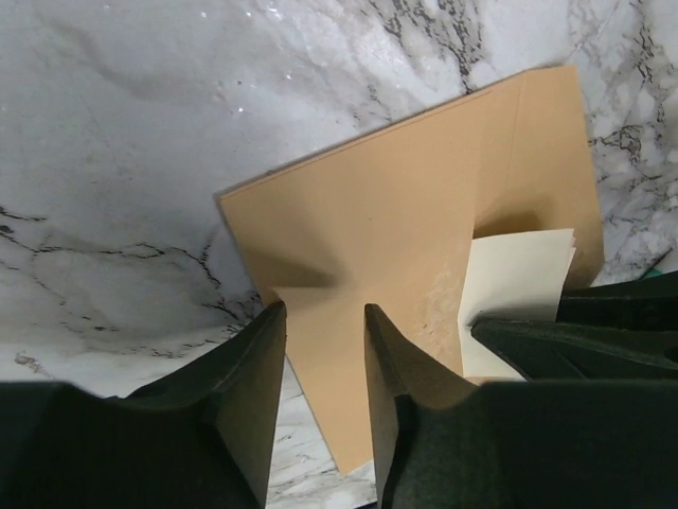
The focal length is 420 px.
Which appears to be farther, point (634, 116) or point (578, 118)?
point (634, 116)

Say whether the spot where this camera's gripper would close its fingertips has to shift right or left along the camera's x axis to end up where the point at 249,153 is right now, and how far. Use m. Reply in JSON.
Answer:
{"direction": "left", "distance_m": 0.018}

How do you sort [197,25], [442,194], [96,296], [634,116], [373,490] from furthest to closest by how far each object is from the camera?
[373,490] → [634,116] → [442,194] → [96,296] → [197,25]

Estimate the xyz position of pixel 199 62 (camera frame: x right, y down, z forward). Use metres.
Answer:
(-0.032, -0.045, 0.094)

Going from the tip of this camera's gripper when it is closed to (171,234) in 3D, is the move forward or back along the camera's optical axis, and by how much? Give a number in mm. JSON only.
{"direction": "back", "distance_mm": 34}

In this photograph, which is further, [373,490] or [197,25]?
[373,490]

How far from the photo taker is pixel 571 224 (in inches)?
8.28

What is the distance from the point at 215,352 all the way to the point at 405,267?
9.3cm

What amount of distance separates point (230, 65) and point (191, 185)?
0.032 metres

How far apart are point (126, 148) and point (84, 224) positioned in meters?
0.023

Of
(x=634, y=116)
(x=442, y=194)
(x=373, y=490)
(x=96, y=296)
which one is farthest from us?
(x=373, y=490)

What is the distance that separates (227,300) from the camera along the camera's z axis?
0.139 meters

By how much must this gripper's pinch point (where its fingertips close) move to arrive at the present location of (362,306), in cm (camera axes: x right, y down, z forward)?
(1.5, 0.1, 2.4)

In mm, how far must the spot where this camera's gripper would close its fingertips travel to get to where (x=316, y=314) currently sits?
15

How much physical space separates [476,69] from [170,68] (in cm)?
9.1

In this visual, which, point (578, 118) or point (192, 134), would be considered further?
point (578, 118)

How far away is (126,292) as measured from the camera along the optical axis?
0.391 feet

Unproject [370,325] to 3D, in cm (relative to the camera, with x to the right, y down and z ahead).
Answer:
(0.8, 2.0, 12.5)

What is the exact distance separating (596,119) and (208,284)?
17.1 cm

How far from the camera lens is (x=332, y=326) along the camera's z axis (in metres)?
0.172

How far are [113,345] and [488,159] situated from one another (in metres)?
0.143

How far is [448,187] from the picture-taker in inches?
6.04

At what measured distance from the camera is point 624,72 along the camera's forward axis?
16.5 centimetres

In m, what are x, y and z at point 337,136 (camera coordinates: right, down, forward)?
(-0.002, -0.036, 0.121)

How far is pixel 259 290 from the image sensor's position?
142 mm

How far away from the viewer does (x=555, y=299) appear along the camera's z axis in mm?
194

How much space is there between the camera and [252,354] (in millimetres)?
99
